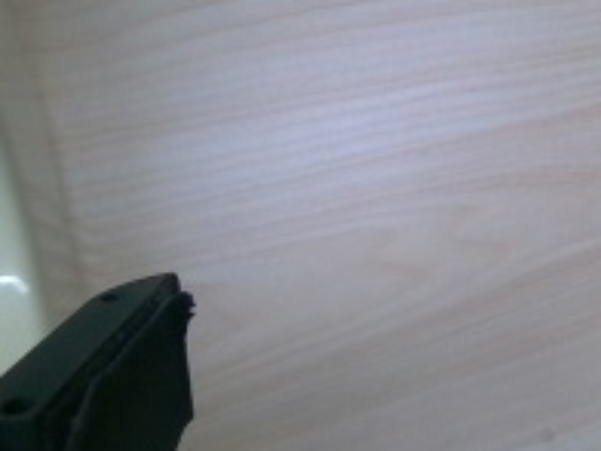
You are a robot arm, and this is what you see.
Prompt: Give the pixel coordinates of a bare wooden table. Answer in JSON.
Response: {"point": [498, 130]}

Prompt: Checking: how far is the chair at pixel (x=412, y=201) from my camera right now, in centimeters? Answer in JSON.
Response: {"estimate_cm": null}

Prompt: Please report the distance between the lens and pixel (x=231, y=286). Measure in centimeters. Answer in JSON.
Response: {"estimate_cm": 27.4}

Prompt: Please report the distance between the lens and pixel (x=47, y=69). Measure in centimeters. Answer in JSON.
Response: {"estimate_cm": 27.2}

